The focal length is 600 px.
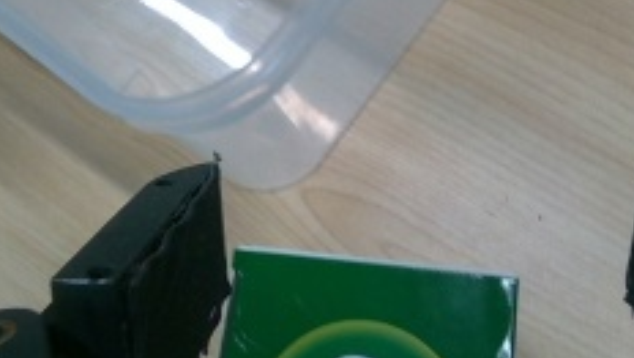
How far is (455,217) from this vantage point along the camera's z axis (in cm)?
22.9

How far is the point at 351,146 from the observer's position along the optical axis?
24.3 cm

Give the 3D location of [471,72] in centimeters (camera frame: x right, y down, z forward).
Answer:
(6.5, -4.5, 24.3)

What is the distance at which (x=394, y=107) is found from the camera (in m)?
0.245

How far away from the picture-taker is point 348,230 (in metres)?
0.235

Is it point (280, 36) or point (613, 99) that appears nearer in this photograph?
point (280, 36)

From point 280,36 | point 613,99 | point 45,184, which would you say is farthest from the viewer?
point 45,184

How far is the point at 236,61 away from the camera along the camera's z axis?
0.262 m

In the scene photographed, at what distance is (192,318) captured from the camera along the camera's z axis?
0.085 metres

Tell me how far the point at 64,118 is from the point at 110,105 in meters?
0.129

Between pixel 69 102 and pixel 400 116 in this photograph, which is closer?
pixel 400 116

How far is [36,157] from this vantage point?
26.6 centimetres

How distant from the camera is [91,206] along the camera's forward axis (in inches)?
10.08

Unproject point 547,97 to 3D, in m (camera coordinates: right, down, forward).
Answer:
(0.095, -0.034, 0.235)

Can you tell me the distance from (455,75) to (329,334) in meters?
0.136

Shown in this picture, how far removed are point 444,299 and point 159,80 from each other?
17.1 centimetres

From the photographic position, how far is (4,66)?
28.1 cm

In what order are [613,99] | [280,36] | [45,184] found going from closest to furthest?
[280,36] < [613,99] < [45,184]

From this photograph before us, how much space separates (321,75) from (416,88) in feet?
0.179

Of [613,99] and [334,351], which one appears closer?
[334,351]

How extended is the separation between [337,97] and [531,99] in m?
0.080

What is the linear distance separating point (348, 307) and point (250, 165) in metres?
0.101

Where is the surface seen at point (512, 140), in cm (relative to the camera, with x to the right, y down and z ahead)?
(7.9, -1.5, 23.3)
